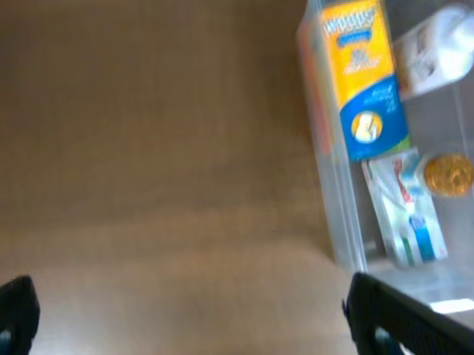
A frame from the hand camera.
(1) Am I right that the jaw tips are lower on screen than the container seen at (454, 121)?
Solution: Yes.
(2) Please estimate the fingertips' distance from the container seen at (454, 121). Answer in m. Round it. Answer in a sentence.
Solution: The separation between the fingertips and the container seen at (454, 121) measures 0.41 meters.
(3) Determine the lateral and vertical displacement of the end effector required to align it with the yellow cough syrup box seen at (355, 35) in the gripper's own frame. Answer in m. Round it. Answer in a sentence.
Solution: Aligning the claw with the yellow cough syrup box seen at (355, 35) in gripper coordinates takes 0.15 meters to the right and 0.06 meters up.
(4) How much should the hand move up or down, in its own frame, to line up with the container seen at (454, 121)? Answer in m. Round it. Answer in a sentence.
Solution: In the gripper's own frame, the vertical correction needed to align with the container seen at (454, 121) is 0.03 meters down.
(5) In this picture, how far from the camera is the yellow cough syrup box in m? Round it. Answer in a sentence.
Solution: The z-distance from the camera to the yellow cough syrup box is 0.29 meters.
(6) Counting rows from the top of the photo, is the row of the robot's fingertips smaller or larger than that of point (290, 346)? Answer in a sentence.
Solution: The row number is smaller for the robot's fingertips.
